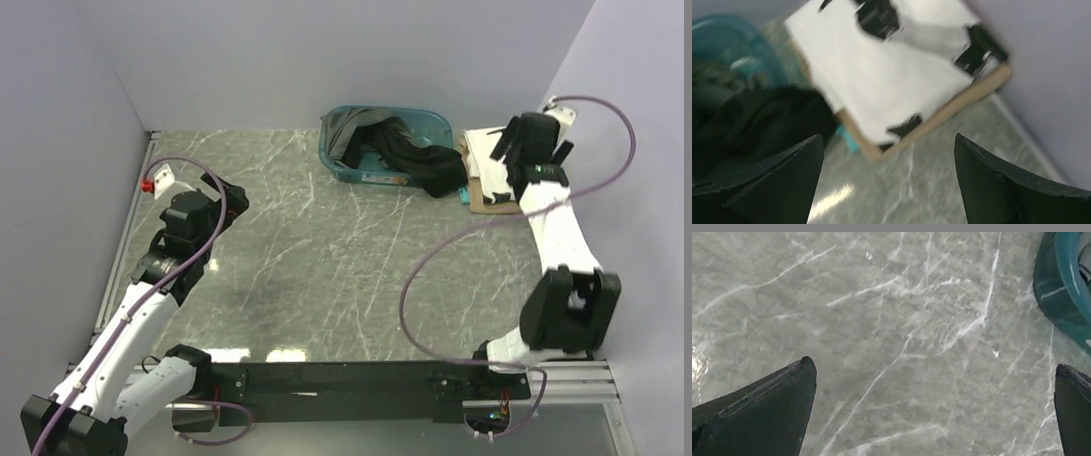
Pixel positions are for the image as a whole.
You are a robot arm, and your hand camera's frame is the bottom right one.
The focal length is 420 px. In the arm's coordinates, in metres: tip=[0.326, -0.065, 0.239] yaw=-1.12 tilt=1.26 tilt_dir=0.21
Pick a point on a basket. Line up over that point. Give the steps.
Basket: at (1069, 286)
Going straight down, the gripper lands at: (768, 409)
Offset right in the picture ≈ 0.266 m
Offset up in the picture ≈ 0.141 m
Picture right, in the arm's axes = (cos(yaw), sin(yaw)) = (cos(-1.12), sin(-1.12)) = (0.436, -0.900)
Picture up, in the arm's axes = (-sin(yaw), cos(yaw)) = (0.900, 0.436)
Move = offset right × picture right + offset up × picture up = 0.266 × (0.436, -0.900) + 0.141 × (0.900, 0.436) = (0.243, -0.178) m
New position = tip + move = (0.326, -0.065) + (0.243, -0.178) = (0.569, -0.243) m
Distance to move = √(0.243² + (-0.178)²) = 0.301 m
Lined up to begin with (within 0.02 m)? 0.301 ≥ 0.02, so no
